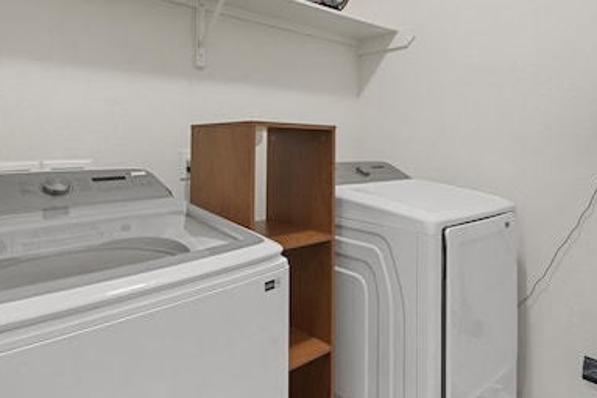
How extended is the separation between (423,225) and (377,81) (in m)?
1.23

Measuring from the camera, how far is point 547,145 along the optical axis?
5.51 feet

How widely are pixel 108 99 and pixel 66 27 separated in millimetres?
278

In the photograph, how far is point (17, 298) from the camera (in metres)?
0.61

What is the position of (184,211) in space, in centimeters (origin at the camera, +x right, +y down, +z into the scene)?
(-34, 3, 120)

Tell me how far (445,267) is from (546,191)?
2.45ft

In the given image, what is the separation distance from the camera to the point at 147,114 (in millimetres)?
1533

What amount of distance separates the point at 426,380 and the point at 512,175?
38.0 inches

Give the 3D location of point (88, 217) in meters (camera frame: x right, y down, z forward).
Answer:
(-0.57, 0.05, 1.06)

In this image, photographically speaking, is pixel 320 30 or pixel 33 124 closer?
pixel 33 124

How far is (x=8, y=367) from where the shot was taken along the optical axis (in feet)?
1.89

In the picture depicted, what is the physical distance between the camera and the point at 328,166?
4.36 ft

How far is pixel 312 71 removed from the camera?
209cm

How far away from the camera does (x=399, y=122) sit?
214cm

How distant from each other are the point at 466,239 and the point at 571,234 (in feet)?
2.02

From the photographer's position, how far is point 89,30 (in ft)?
4.46

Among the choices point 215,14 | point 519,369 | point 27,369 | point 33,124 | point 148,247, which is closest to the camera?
point 27,369

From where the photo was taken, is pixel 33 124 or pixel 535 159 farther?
pixel 535 159

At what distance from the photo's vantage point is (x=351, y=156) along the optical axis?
235 cm

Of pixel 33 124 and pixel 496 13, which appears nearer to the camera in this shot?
pixel 33 124

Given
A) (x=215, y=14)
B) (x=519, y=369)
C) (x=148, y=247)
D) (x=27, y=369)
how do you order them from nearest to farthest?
(x=27, y=369)
(x=148, y=247)
(x=215, y=14)
(x=519, y=369)

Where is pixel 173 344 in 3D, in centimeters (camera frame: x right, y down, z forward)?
(-23, 26, 74)

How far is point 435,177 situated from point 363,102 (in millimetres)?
615
